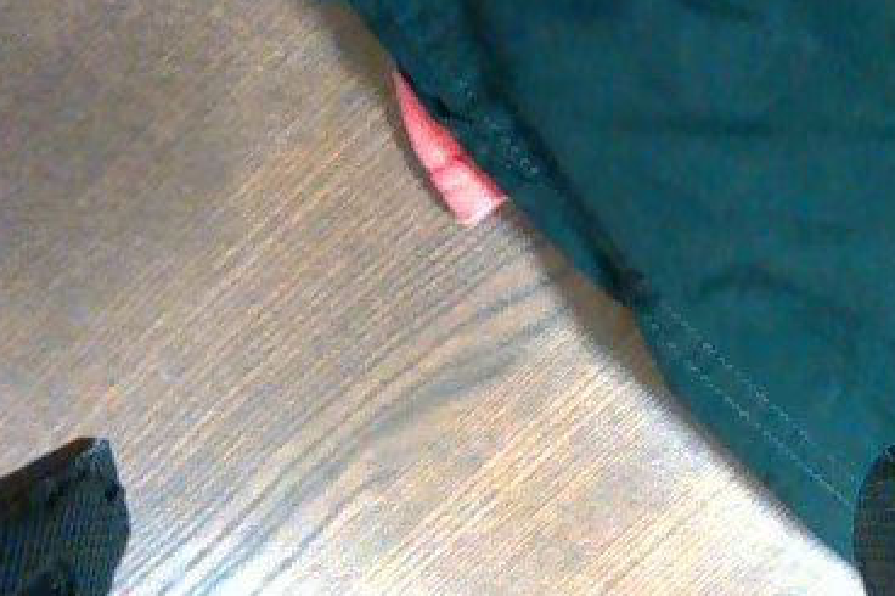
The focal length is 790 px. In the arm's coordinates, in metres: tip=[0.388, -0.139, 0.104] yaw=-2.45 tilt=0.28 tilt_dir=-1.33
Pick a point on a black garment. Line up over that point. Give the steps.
Black garment: pixel (823, 15)
Going straight down, the gripper lands at: (438, 253)
Error right in the picture ≈ 0.099 m
Error up in the picture ≈ 0.062 m
Picture right, in the arm's axes = (cos(yaw), sin(yaw)) = (cos(-2.45), sin(-2.45)) = (-0.770, -0.638)
Picture up, in the arm's axes = (-sin(yaw), cos(yaw)) = (0.638, -0.770)
Move = error right × picture right + error up × picture up = 0.099 × (-0.770, -0.638) + 0.062 × (0.638, -0.770) = (-0.037, -0.111) m
Goal = tip + move = (0.388, -0.139) + (-0.037, -0.111) = (0.351, -0.250) m
Distance to move = √((-0.037)² + (-0.111)²) = 0.117 m
Lined up already (within 0.02 m)? 0.117 ≥ 0.02, so no
